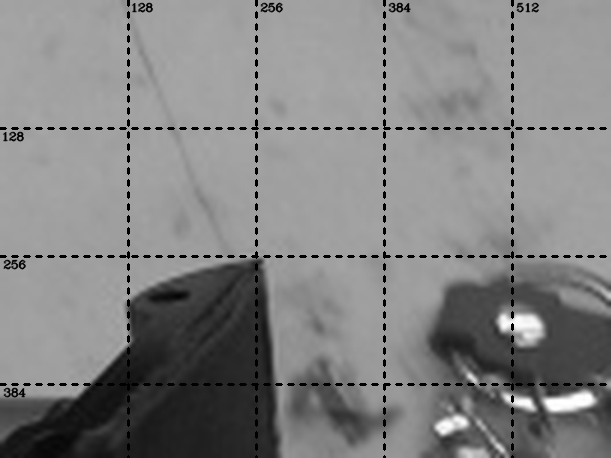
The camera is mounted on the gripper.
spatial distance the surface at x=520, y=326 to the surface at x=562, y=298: 1 cm.
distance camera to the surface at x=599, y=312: 16 cm.
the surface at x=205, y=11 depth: 22 cm.
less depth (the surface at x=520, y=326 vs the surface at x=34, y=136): The surface at x=520, y=326.
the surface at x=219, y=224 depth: 18 cm.
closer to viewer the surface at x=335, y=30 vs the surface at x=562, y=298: The surface at x=562, y=298.
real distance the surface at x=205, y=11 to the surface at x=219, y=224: 6 cm.
